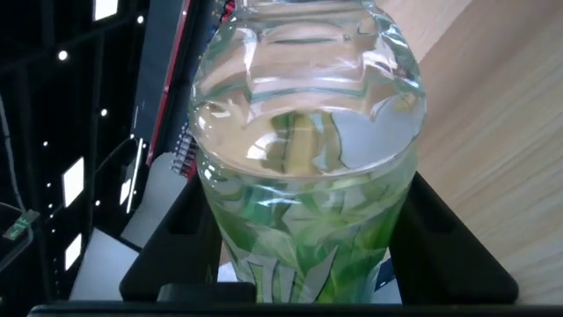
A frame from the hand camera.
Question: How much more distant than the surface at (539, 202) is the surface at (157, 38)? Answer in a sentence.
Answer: The surface at (157, 38) is more remote from the camera than the surface at (539, 202) by 167.2 centimeters.

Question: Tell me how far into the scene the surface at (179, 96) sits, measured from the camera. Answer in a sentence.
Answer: The distance between the lens and the surface at (179, 96) is 198.7 centimeters.

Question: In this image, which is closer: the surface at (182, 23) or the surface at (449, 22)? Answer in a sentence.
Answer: The surface at (182, 23) and the surface at (449, 22) differ in depth, and the closer of them is the surface at (449, 22).

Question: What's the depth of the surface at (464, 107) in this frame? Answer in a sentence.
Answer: The photo places the surface at (464, 107) at a depth of 27.7 centimeters.

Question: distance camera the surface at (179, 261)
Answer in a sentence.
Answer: From where the picture was taken, the surface at (179, 261) is about 7.3 centimeters away.

